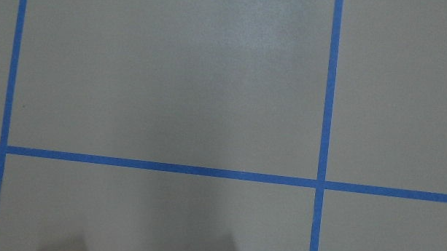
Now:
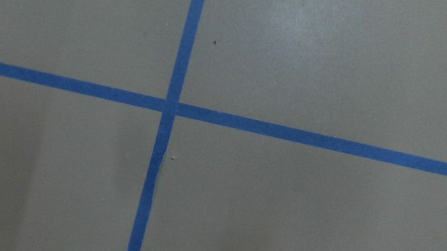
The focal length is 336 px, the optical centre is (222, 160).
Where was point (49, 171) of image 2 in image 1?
out of view
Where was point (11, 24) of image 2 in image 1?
out of view
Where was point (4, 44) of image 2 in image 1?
out of view
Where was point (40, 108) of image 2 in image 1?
out of view
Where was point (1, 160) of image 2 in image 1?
out of view
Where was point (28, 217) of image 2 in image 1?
out of view
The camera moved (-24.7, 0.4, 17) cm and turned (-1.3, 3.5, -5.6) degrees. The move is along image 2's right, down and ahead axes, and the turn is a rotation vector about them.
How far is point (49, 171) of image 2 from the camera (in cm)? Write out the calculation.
In image 1: out of view, so can't triangulate
Depth ≈ 23.8 cm
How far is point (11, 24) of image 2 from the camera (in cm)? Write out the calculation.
In image 1: out of view, so can't triangulate
Depth ≈ 23.9 cm
